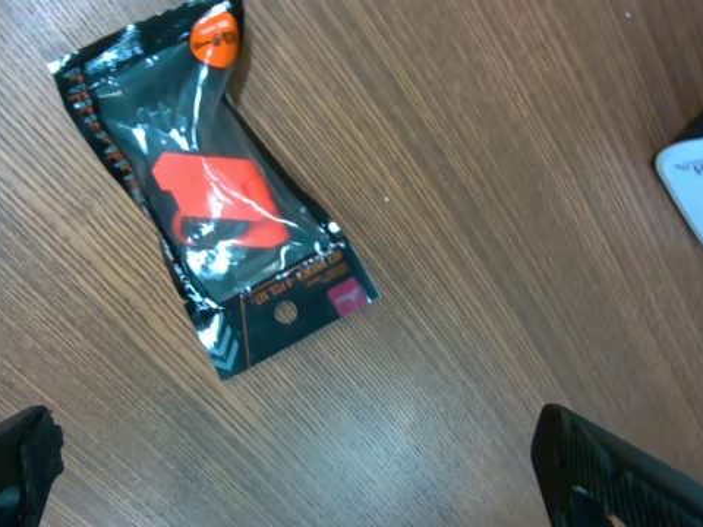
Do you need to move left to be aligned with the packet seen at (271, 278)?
Yep
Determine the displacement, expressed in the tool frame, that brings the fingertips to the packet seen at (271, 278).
Left 10 mm / down 24 mm / forward 111 mm
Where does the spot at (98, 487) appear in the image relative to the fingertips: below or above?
Below
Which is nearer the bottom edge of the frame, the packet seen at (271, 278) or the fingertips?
The fingertips
